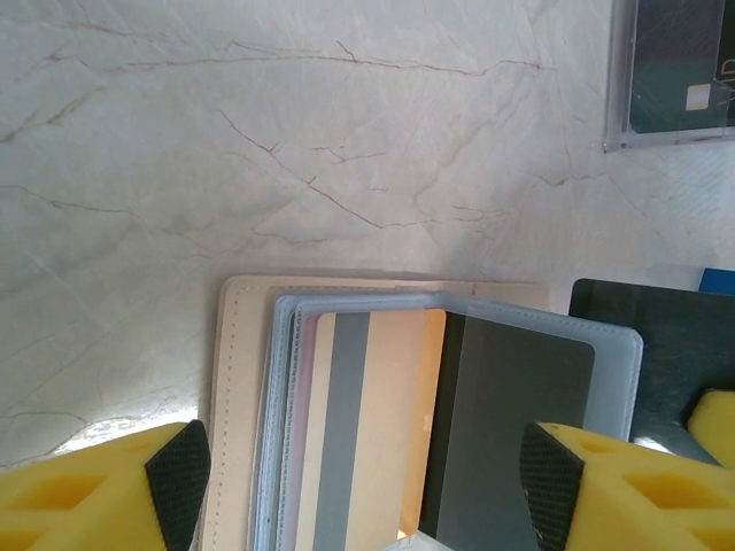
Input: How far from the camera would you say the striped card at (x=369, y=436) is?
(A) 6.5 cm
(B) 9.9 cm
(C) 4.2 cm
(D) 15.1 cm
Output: D
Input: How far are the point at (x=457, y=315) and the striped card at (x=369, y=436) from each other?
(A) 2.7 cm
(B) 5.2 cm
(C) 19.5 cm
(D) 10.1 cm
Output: B
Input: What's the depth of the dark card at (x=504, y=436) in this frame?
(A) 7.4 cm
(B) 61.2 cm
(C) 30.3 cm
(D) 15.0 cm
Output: D
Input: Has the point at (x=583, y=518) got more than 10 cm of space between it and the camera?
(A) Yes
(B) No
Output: B
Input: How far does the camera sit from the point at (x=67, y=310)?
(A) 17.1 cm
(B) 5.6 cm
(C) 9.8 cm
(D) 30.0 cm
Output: C
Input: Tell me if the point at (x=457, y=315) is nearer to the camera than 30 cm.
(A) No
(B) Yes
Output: B
